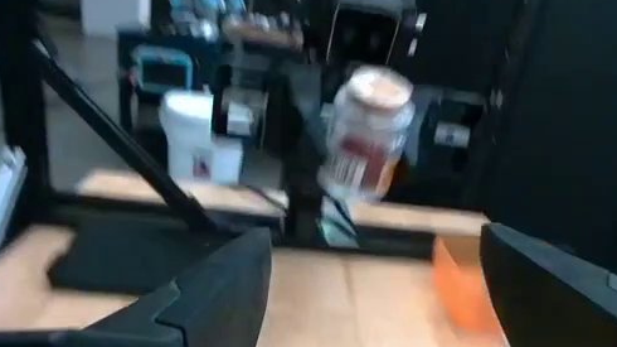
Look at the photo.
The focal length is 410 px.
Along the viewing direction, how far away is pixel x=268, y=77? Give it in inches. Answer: 10.3 in
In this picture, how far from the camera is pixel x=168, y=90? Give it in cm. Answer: 258.2 cm
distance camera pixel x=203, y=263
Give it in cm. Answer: 8.4 cm
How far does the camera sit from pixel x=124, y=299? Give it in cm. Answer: 45.9 cm
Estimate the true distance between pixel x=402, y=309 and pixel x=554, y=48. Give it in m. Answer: 0.969 m
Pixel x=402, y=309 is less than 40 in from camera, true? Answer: yes
